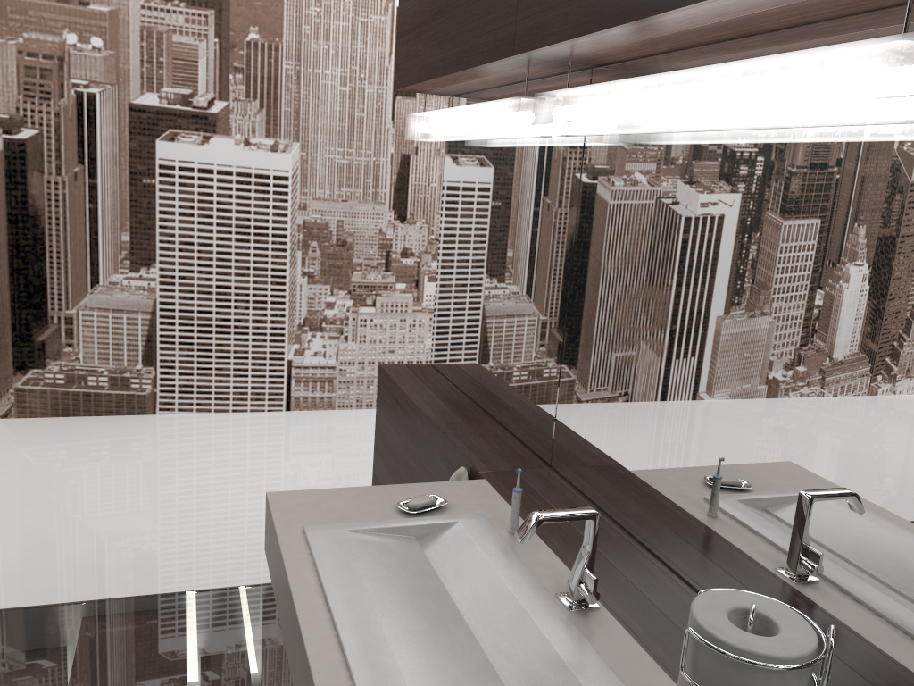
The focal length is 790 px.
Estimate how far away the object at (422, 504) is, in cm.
161.8
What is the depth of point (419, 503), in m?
1.613
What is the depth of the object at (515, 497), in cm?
152.6
